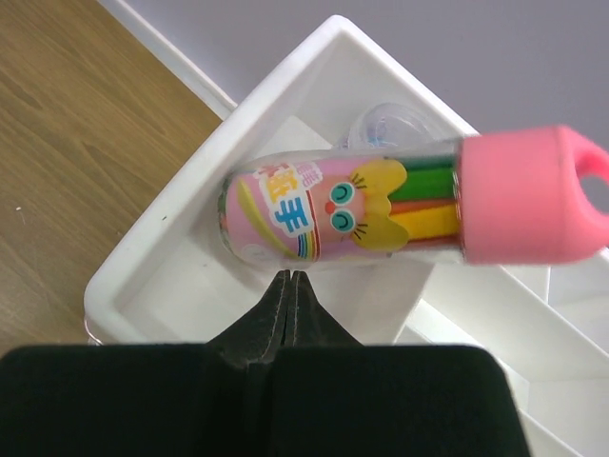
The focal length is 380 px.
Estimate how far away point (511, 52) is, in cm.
29.4
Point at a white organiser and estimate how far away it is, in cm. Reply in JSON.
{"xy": [169, 285], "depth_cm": 15.1}
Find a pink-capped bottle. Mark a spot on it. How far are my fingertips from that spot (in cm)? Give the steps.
Where the fingertips would meet: at (291, 280), depth ≈ 14.9 cm
Pink-capped bottle: at (493, 197), depth ≈ 10.5 cm
Ahead = object depth - fingertip depth = 10.5 - 14.9 = -4.4 cm
Right of the fingertips ≈ 5.9 cm
Down from the fingertips ≈ -2.9 cm
Total distance = √(ahead² + right² + down²) = √((-4.4)² + 5.9² + (-2.9)²) = 7.9 cm
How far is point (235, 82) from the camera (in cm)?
46.5
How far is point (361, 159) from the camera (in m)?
0.127
